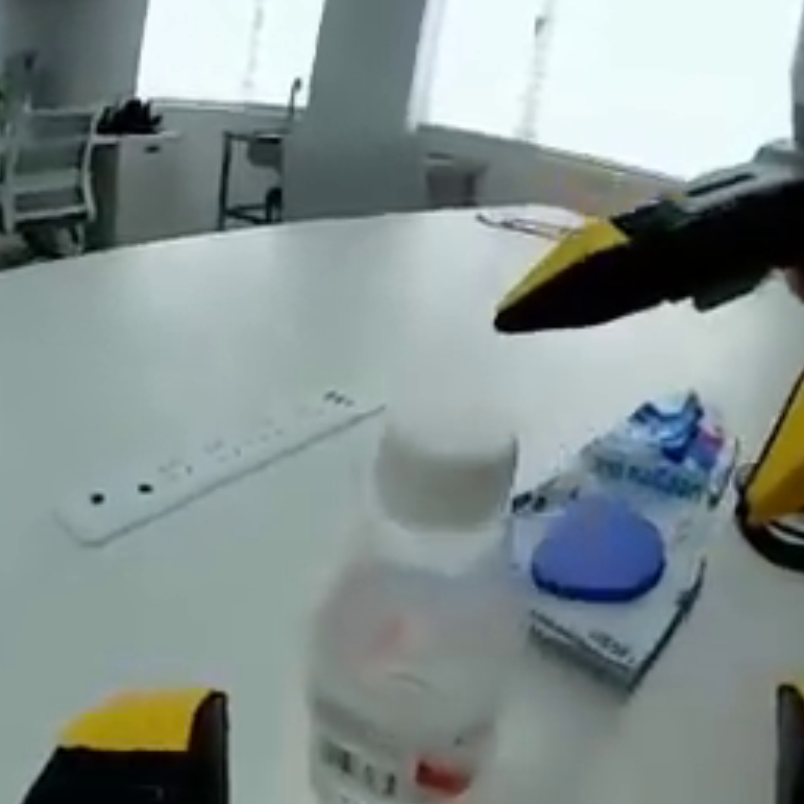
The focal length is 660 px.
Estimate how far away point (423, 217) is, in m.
1.456
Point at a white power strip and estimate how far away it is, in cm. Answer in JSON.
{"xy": [104, 508], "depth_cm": 34.4}
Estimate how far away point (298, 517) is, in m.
0.384
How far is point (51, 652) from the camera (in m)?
0.240
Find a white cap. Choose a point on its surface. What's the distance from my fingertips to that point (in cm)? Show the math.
Where the fingertips would meet: at (490, 660), depth: about 12.4 cm
White cap: at (445, 461), depth: about 13.7 cm
Ahead = object depth - fingertip depth = 13.7 - 12.4 = 1.3 cm
Right of the fingertips: about -1.0 cm
Down from the fingertips: about -3.9 cm
Distance = sqrt(ahead^2 + right^2 + down^2) = sqrt(1.3^2 + (-1.0)^2 + (-3.9)^2) = 4.2 cm
